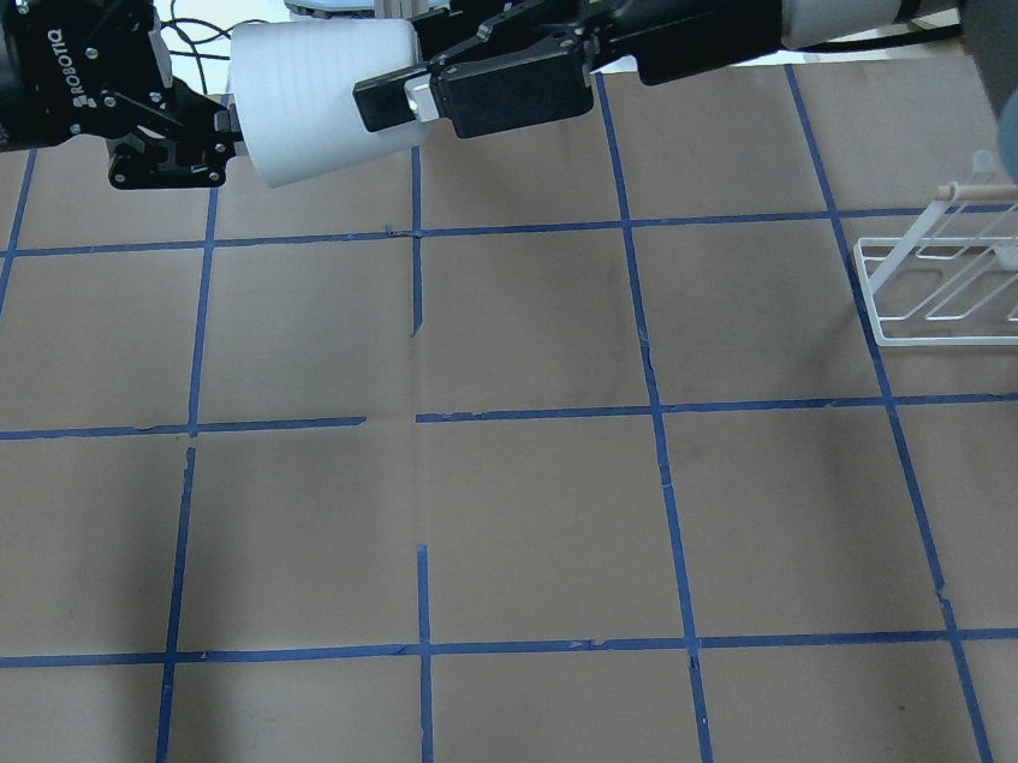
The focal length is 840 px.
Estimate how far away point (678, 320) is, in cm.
91.6
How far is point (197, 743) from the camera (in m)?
0.766
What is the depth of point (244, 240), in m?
0.989
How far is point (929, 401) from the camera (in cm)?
86.2
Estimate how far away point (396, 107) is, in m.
0.369
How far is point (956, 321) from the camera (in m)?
0.895
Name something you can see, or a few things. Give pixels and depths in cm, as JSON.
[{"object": "white plastic cup", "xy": [296, 103], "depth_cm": 38.7}, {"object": "white wire cup rack", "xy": [981, 273], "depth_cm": 89.8}]
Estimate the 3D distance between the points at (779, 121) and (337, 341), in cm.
60.6
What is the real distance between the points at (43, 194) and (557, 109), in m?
0.880
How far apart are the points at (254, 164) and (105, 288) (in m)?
0.637
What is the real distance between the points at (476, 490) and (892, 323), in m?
0.485
